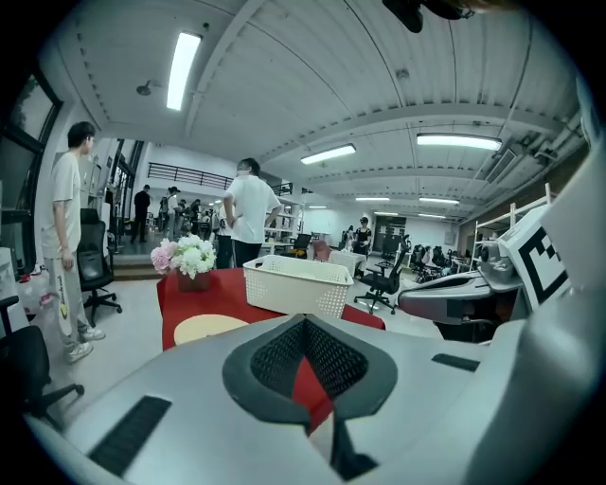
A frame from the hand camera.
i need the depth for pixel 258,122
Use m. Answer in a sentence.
From where the picture was taken, pixel 258,122 is about 1.992 m away.
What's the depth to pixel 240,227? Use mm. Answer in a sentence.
The range from the camera to pixel 240,227 is 1355 mm.
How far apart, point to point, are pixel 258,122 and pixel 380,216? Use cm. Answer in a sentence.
As the crow flies, pixel 258,122 to pixel 380,216 is 493.8 cm.
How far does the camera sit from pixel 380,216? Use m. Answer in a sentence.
Pixel 380,216 appears at a camera distance of 5.035 m.
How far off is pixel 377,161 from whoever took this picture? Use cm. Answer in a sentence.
Pixel 377,161 is at a depth of 278.6 cm.
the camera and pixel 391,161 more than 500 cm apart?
No
